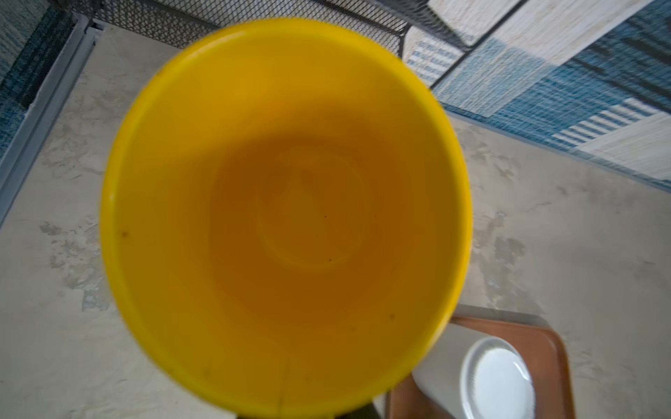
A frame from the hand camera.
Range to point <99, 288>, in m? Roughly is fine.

0.23

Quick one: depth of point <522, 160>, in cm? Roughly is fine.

41

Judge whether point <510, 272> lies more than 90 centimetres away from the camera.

No.

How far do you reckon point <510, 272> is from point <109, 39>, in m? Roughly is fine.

0.62

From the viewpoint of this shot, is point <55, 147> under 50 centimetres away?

Yes.

